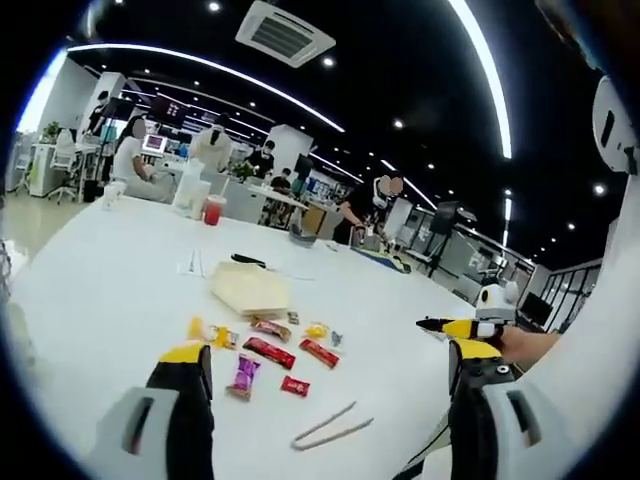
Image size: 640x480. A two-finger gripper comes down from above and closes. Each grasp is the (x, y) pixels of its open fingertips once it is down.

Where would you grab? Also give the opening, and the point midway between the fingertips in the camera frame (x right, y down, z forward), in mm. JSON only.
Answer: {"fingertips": [[230, 369], [260, 380]], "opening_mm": 50, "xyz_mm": [-128, 202, 269]}

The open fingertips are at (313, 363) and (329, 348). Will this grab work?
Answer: Yes

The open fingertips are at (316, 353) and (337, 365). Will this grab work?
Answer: No

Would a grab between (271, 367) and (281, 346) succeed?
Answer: Yes

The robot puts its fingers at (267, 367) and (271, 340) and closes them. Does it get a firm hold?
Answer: Yes

